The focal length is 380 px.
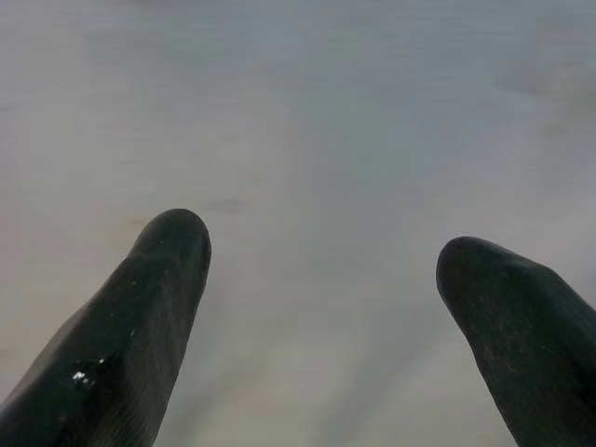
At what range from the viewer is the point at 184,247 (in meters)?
0.084

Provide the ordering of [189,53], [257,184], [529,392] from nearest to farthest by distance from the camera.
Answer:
[529,392] → [189,53] → [257,184]

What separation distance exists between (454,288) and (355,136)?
207 mm

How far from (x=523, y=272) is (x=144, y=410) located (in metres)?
0.075

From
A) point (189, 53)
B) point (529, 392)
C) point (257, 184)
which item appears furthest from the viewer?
point (257, 184)

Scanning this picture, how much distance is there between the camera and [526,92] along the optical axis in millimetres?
274

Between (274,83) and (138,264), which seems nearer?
(138,264)

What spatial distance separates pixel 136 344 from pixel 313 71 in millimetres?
230

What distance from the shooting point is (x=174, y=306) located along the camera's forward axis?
0.074 metres

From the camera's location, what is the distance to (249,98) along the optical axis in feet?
0.852

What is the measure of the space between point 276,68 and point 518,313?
0.221 meters

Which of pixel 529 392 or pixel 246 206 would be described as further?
pixel 246 206

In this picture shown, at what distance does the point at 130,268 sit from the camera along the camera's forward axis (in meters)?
0.071

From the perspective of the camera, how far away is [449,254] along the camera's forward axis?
3.91 inches

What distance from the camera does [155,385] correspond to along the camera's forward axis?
0.068 m

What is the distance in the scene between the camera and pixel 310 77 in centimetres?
25.4

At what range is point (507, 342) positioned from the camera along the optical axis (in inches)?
2.89

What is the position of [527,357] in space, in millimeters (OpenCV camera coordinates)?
(41, 24, 68)

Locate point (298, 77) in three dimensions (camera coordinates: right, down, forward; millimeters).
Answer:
(-2, -98, 254)

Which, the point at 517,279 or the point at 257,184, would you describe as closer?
the point at 517,279

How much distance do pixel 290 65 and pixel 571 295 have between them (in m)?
0.221

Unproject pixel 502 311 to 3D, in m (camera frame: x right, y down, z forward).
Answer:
(0.040, 0.017, 0.075)

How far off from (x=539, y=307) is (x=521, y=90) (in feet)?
0.857
